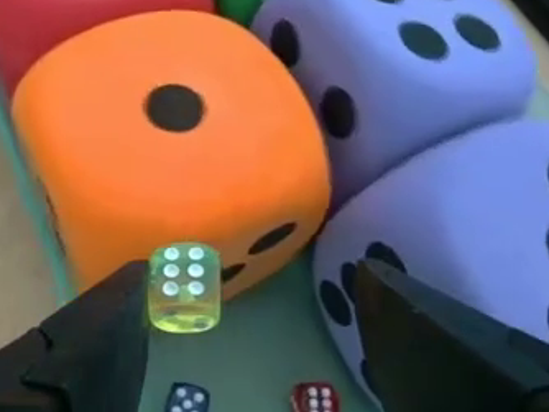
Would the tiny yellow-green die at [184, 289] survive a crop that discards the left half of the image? no
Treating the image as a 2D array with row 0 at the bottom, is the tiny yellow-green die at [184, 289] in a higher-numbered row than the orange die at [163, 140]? no
